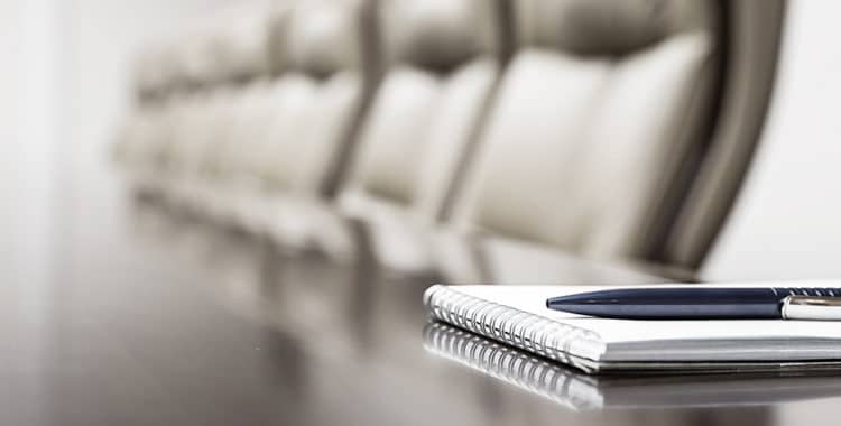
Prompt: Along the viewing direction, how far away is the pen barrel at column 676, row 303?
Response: approximately 61.4 centimeters

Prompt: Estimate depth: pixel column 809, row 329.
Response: approximately 60.2 centimeters

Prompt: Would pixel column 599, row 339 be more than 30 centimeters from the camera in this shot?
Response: yep

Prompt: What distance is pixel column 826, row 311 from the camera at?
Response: approximately 62.3 centimeters

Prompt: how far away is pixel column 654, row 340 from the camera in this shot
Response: approximately 57.8 centimeters

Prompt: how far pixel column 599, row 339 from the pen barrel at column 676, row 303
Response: approximately 4.8 centimeters

